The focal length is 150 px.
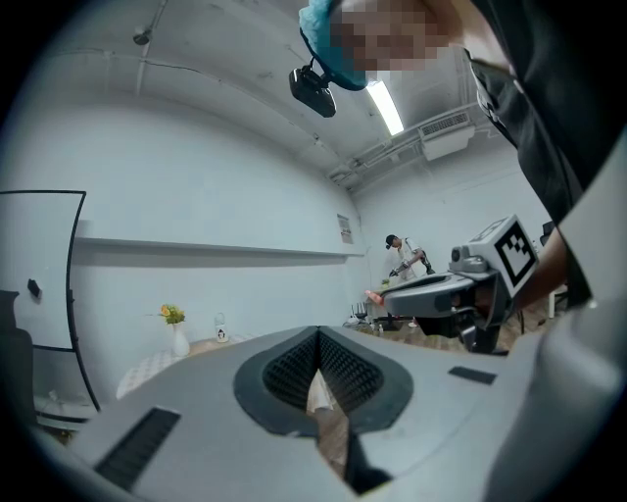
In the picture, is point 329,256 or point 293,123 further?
point 329,256

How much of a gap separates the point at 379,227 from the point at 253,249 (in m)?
2.55

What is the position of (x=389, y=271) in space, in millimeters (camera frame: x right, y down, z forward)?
(1474, 389, 2735)

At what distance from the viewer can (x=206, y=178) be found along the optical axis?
3.477ft

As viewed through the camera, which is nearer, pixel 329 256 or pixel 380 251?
pixel 329 256

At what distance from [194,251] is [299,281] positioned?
1140mm

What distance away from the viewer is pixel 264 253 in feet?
4.91

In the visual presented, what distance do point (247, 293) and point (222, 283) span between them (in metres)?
0.24

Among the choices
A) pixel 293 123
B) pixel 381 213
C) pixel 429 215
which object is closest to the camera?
pixel 293 123

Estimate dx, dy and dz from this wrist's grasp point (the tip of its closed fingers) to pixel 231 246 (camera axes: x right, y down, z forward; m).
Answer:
(-0.704, -0.095, 1.029)

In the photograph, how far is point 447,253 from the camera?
6.817 feet

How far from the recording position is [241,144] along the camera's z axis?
4.619 ft

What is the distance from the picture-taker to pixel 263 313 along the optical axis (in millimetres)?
1316

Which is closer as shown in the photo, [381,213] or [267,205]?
[267,205]

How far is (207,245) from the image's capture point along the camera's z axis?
1.00 meters

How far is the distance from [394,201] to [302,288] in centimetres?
251.0

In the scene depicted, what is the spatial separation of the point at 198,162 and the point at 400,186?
3283 mm

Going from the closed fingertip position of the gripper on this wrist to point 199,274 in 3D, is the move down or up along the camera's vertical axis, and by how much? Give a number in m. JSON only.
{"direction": "down", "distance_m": 0.128}

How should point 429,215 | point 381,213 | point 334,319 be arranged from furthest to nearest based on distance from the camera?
point 381,213
point 429,215
point 334,319

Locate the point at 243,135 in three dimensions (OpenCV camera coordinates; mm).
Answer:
(-886, -1436, 1449)

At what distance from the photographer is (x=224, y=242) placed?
1.09 metres

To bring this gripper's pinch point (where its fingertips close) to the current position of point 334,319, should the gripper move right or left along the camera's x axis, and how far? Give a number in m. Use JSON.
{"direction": "right", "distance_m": 0.276}

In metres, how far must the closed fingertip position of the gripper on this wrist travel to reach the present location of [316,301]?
1.86

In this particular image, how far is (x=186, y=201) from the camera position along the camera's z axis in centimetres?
91.3

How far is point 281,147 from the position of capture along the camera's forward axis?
1.92m

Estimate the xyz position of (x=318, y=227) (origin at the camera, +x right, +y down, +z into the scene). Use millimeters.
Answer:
(55, -335, 2078)

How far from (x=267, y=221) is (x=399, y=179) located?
9.161ft
